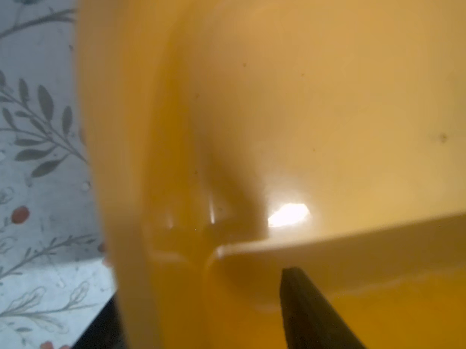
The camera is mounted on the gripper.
Would the gripper still be short of the shallow mustard-yellow plastic storage box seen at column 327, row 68 after advancing 0.05 metres in the direction it points?
[a] No
[b] Yes
Answer:
a
As viewed from the wrist camera, by how much is the shallow mustard-yellow plastic storage box above or below the gripper's line?
[a] 0.07 metres up
[b] 0.07 metres down
Answer:
a
How much left-right adjustment before the fingers are lined up with the shallow mustard-yellow plastic storage box?
[a] 0.04 metres left
[b] 0.04 metres right
Answer:
b
